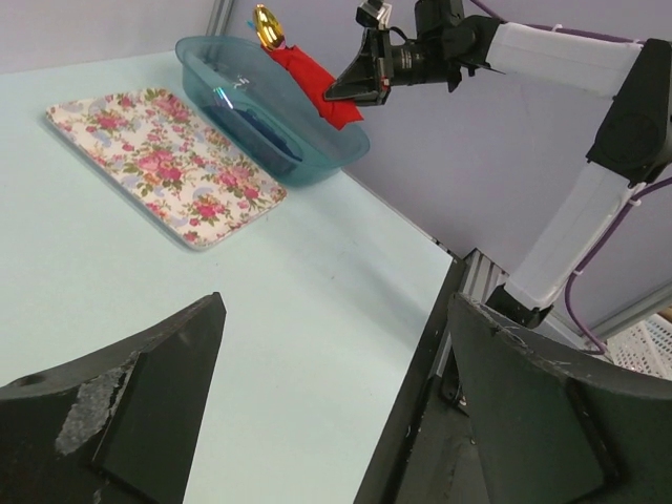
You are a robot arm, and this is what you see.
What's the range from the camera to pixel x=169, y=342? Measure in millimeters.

102 millimeters.

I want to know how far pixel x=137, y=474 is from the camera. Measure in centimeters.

8.6 centimeters.

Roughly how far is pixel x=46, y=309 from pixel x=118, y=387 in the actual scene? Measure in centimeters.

40.5 centimeters.

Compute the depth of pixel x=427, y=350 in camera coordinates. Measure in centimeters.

62.6 centimeters.

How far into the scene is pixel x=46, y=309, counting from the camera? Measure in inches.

15.7 inches.

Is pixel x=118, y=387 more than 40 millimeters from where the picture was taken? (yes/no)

Yes.

